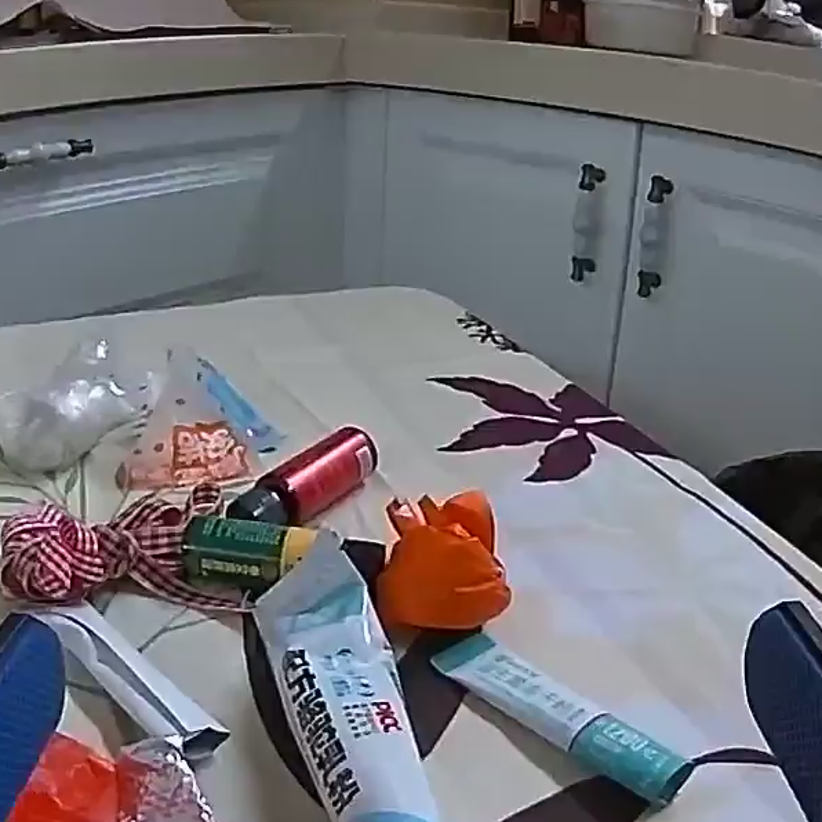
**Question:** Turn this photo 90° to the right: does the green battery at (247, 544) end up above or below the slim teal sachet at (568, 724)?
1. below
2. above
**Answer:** 2. above

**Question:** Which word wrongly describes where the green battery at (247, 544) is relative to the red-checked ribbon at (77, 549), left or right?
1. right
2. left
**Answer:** 2. left

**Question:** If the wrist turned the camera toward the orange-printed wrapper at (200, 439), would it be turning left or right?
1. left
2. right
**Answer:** 1. left

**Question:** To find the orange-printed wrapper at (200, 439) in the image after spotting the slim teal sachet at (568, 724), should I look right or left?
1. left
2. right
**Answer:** 1. left

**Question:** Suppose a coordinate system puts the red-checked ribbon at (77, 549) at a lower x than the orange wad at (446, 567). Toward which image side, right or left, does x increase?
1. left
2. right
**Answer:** 2. right

